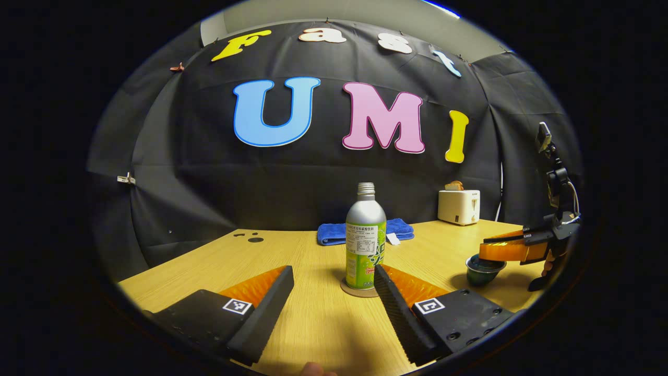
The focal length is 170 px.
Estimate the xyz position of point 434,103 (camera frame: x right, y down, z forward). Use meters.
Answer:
(0.494, -0.480, 0.586)

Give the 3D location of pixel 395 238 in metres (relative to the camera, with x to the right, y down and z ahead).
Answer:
(0.207, 0.177, 0.504)

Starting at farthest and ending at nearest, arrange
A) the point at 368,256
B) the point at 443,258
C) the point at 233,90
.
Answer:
the point at 233,90, the point at 443,258, the point at 368,256

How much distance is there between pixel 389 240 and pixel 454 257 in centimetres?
23.2

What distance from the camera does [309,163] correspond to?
569mm

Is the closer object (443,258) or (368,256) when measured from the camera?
(368,256)

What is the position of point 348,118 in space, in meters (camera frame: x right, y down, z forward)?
(0.058, -0.297, 0.548)

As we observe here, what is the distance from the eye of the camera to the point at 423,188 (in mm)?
674

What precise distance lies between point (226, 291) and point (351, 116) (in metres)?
0.623

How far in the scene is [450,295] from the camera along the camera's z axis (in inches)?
2.44

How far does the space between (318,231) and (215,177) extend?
46.2 centimetres

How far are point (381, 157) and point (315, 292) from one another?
0.544 meters

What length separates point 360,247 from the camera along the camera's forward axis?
0.781 feet

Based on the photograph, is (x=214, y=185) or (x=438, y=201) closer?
(x=214, y=185)

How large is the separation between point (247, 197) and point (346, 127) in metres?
0.466

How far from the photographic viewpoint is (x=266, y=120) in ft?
1.656

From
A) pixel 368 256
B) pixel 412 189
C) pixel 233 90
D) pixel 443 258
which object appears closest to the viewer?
pixel 368 256

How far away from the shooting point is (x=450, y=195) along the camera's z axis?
655 millimetres

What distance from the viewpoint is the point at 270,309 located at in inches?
2.87

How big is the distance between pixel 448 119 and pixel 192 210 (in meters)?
1.271

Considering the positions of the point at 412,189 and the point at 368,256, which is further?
the point at 412,189

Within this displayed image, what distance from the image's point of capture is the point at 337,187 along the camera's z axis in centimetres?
60.6

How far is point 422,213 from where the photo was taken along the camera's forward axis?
70.2 cm
